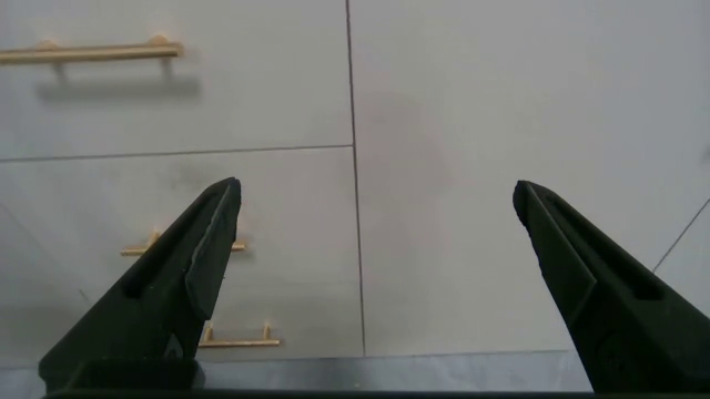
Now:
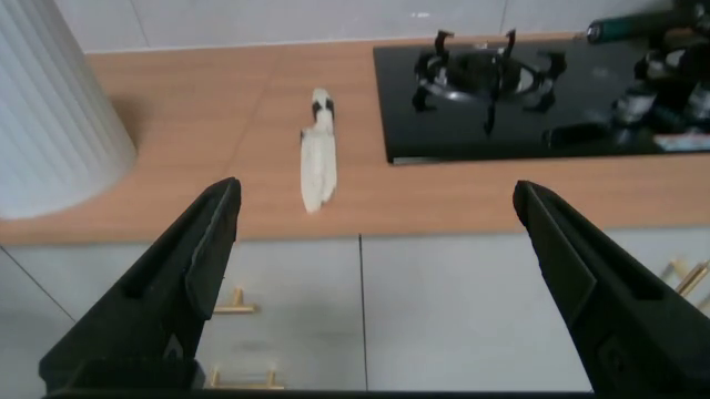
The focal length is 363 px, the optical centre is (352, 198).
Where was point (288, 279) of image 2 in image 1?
[233, 45]
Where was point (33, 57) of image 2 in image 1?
out of view
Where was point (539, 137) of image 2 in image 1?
out of view
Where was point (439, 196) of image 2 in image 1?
out of view
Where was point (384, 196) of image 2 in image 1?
out of view
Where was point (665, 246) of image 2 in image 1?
out of view
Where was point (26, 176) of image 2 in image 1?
out of view
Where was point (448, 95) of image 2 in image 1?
out of view
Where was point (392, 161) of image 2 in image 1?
out of view
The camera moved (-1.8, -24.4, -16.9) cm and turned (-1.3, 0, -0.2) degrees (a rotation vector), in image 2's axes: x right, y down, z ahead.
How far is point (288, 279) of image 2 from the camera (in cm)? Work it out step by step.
Same point in image 1: (233, 45)
Lens distortion: small
Without the rotation = (233, 45) rotated by (1.3, 0, 0.2) degrees = (232, 35)
Parallax in y = 35 − 279 = -244 px
Pixels from centre = 35 − 198 = -163 px
Depth = (focal length × move down − pixels from centre × move ahead) / parallax = (363 × (-24.4) − (-163) × (-16.9)) / (-244) = (-8857.2 − 2754.7) / (-244) = -11611.9 / (-244) = 47.6 cm
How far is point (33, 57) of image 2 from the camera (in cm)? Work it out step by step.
Same point in image 1: out of view, so can't triangulate
Estimated depth ≈ 33.2 cm
